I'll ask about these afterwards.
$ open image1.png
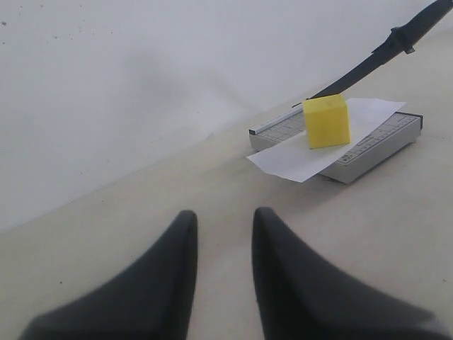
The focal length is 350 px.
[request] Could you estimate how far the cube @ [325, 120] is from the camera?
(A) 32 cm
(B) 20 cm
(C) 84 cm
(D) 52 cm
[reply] D
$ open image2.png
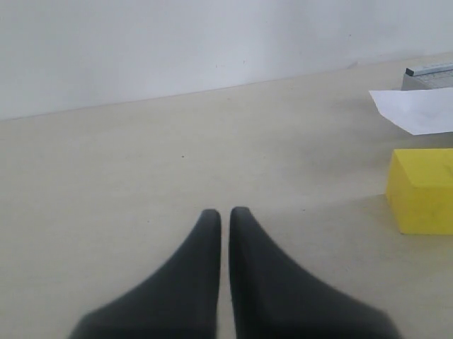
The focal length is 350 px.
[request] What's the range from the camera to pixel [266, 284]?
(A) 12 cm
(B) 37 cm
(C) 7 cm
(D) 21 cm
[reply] C
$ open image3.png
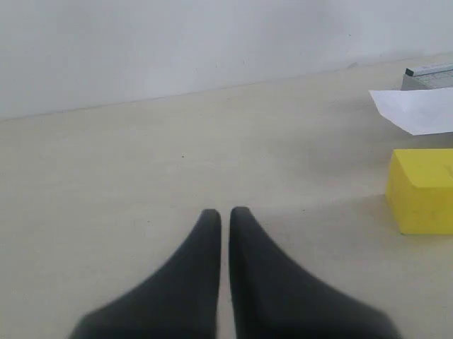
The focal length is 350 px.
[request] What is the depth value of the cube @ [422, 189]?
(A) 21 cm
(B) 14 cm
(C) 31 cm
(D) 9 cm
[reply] C
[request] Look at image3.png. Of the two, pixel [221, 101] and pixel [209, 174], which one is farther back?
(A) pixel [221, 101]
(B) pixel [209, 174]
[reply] A
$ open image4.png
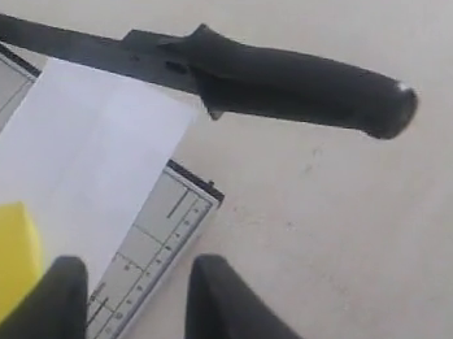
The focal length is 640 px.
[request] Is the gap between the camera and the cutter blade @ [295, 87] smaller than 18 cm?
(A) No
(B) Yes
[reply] A
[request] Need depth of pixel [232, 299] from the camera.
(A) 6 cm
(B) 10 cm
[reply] B
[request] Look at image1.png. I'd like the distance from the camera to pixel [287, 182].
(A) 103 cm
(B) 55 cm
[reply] B
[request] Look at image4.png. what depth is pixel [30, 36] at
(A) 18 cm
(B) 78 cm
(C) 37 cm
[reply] C
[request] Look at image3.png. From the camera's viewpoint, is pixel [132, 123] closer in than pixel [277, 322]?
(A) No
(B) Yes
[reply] A
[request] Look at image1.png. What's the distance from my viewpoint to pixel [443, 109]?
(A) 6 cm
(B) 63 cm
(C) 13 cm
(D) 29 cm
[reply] B
